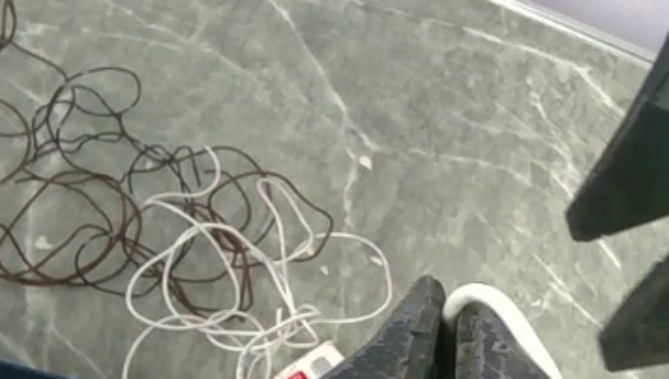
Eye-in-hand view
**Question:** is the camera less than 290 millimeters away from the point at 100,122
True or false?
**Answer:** false

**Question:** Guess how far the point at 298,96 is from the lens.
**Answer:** ~569 millimeters

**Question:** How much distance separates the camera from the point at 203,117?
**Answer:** ~554 millimeters

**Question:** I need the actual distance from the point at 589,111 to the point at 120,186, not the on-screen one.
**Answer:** ~323 millimeters

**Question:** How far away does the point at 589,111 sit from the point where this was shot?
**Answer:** ~577 millimeters

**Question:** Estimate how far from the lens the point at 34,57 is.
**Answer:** ~578 millimeters

